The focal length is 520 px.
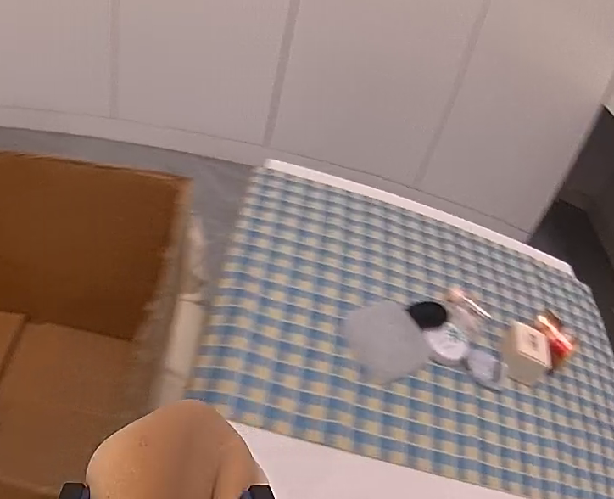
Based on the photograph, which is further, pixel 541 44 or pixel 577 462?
pixel 541 44

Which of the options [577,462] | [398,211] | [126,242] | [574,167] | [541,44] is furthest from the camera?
[574,167]

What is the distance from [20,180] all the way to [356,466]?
1.272ft

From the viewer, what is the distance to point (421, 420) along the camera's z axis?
0.503 m

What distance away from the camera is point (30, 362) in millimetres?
460

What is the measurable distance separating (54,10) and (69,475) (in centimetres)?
132.8

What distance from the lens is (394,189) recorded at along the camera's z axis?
160.3cm

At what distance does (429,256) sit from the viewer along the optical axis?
2.328 ft

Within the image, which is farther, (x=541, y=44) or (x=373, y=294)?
(x=541, y=44)

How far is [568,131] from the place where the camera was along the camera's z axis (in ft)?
4.591

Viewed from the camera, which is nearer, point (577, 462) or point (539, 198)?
point (577, 462)

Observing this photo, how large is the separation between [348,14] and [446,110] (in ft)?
1.227

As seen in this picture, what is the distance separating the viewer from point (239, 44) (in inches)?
52.50

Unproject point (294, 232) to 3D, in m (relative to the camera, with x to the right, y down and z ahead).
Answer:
(-0.015, -0.022, 0.663)

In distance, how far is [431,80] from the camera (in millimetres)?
1363

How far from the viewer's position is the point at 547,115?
1377 millimetres

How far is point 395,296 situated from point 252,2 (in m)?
0.962

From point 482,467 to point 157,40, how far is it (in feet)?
4.224

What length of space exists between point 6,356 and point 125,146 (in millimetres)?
1179

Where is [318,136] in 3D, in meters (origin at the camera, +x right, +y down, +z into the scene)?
(0.044, -0.329, 1.507)

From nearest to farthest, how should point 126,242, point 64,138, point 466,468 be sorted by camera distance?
point 126,242 < point 466,468 < point 64,138

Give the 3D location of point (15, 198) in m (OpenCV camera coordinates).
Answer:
(-0.245, -0.054, 0.402)

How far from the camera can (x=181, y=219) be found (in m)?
0.357
